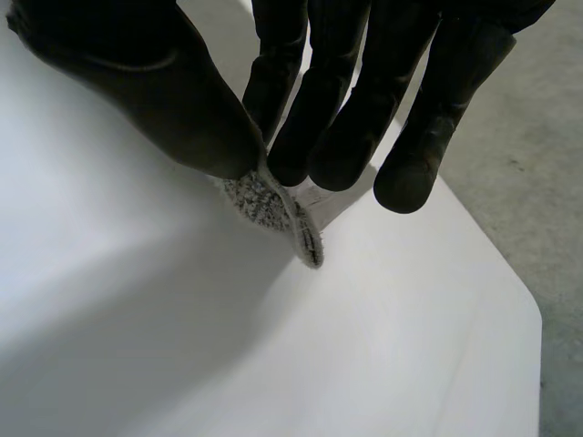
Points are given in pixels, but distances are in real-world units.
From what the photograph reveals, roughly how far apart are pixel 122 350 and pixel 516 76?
0.652 meters

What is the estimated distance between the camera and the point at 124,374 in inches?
6.37

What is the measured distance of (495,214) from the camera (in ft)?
2.073

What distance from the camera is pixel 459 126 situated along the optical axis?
2.052ft

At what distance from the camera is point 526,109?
563mm

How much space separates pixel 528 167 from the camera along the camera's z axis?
58.3 cm

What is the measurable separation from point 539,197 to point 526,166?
0.184ft

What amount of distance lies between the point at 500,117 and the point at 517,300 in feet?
0.980

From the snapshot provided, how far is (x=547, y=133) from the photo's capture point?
557 mm

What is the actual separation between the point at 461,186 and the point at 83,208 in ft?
2.080

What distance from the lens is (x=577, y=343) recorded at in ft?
2.011

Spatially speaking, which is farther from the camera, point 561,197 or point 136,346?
point 561,197

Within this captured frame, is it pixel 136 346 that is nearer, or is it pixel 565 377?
pixel 136 346

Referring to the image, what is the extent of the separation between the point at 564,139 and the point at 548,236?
0.159m

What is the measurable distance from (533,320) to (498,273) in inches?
3.52

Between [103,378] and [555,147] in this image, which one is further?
[555,147]

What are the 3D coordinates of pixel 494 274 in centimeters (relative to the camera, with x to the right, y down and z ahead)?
(32.9, 9.4, 56.9)

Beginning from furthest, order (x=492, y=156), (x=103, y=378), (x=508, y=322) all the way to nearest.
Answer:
(x=492, y=156)
(x=508, y=322)
(x=103, y=378)

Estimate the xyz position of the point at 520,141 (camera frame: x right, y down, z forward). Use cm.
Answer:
(37.9, -12.1, 58.1)

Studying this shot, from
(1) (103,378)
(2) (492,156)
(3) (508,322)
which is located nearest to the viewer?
(1) (103,378)

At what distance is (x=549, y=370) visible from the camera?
0.650 m

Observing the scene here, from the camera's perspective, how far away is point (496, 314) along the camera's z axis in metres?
0.488

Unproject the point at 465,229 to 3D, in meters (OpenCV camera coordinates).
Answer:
(0.298, 0.024, 0.600)
